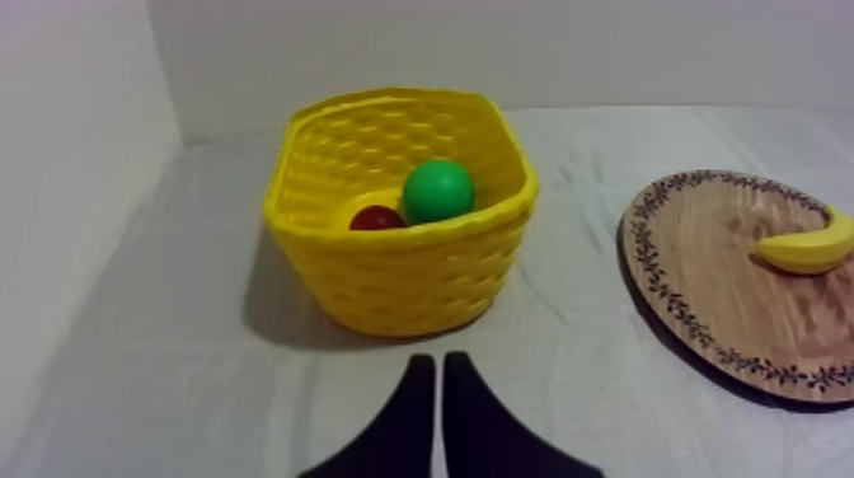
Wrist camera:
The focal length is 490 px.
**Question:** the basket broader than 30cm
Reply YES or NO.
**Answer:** NO

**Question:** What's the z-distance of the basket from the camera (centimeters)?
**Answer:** 28.2cm

